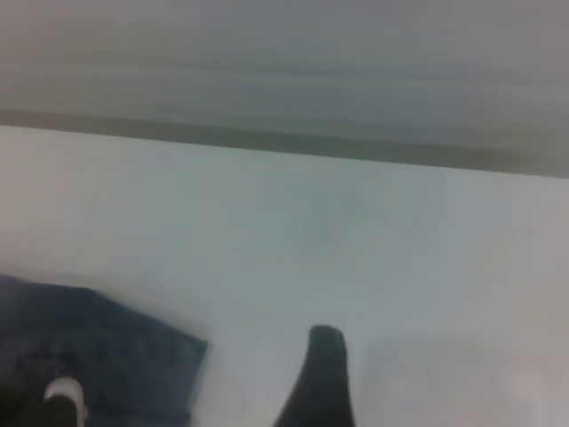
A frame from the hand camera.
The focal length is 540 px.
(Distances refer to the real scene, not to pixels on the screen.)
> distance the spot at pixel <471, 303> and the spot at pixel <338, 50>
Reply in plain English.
My estimate is 27.7 cm.
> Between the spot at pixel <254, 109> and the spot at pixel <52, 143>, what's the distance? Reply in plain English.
Around 23.1 cm, point to point.
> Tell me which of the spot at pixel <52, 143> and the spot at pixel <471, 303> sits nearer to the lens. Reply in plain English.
The spot at pixel <471, 303> is nearer the lens.
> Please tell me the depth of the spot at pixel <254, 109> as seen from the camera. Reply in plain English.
The camera is 64.4 cm from the spot at pixel <254, 109>.
